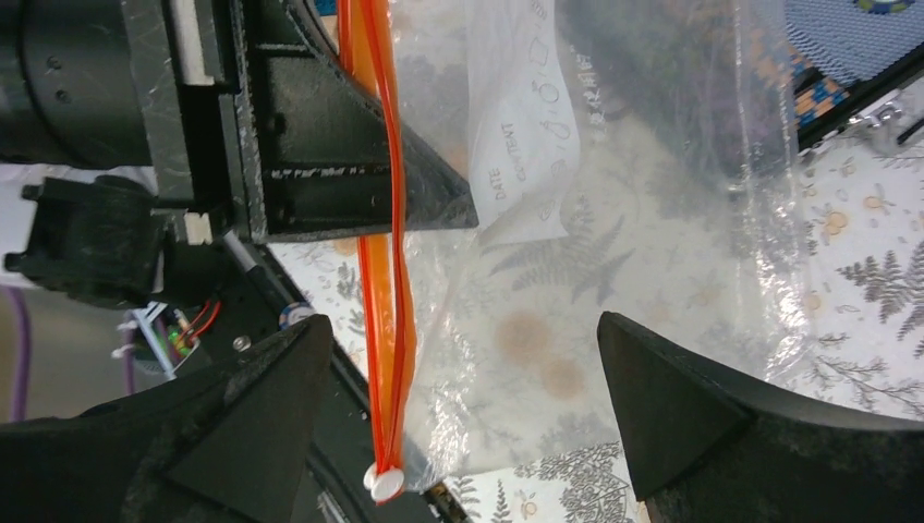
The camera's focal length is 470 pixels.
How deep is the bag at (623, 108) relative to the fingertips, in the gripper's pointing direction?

25.4 centimeters.

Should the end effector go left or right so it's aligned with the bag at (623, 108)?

Right.

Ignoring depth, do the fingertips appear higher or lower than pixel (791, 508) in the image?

Higher.

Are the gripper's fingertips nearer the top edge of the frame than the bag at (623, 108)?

No.

